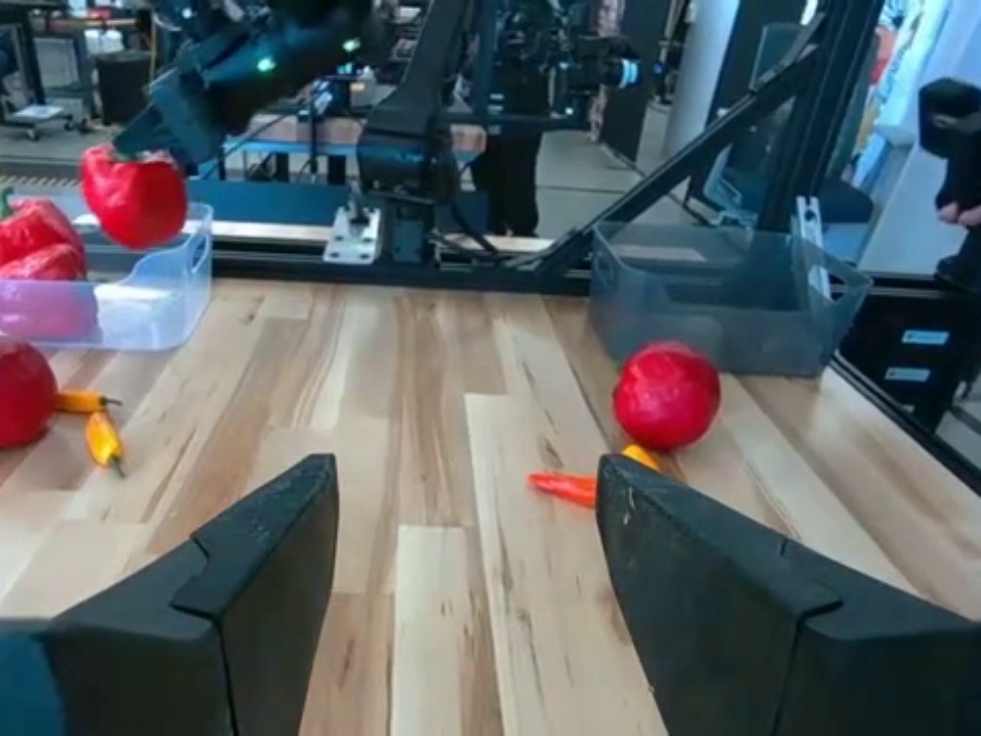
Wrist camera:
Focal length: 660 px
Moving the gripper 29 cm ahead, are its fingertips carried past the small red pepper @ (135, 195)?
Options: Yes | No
No
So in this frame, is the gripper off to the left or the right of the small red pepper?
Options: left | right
right
